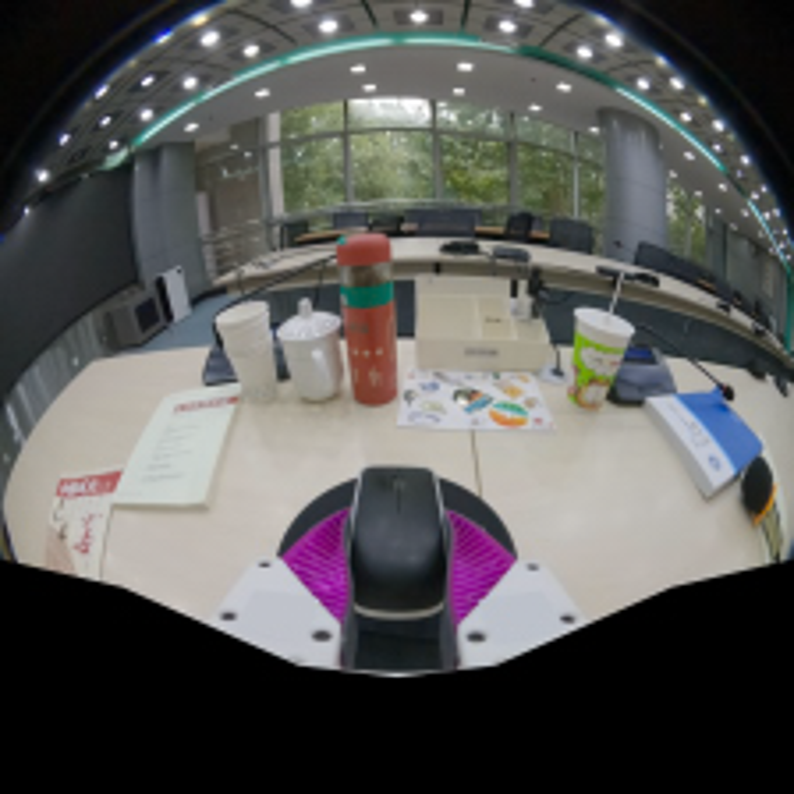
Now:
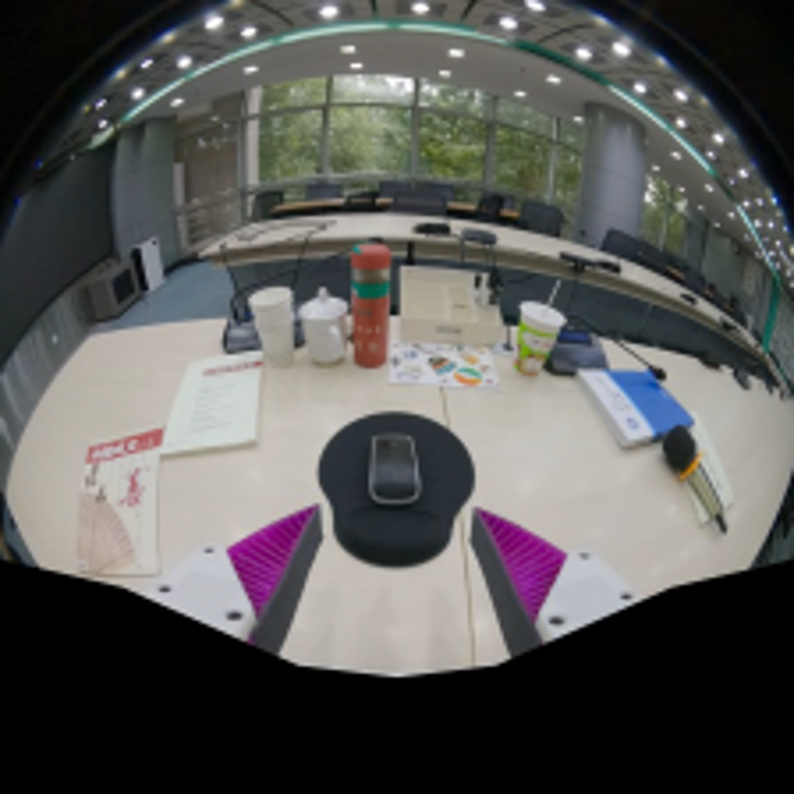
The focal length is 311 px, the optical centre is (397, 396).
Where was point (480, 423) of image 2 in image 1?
[527, 485]
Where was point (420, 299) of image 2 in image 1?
[442, 314]
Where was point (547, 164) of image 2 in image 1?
[571, 185]
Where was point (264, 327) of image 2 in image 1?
[234, 352]
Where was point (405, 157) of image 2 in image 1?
[431, 186]
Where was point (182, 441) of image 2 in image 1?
[133, 490]
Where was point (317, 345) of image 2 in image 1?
[300, 375]
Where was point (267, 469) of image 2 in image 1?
[215, 544]
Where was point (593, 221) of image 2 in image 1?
[623, 235]
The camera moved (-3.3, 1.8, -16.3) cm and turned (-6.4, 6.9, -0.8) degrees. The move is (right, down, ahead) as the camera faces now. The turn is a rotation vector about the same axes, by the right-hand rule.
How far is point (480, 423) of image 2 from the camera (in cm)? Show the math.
Same point in image 1: (527, 485)
Lens distortion: too large to triangulate
Depth by eye: about 49.0 cm
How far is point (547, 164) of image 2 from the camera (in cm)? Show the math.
Same point in image 1: (571, 185)
Lens distortion: too large to triangulate
Depth by eye: about 356.5 cm
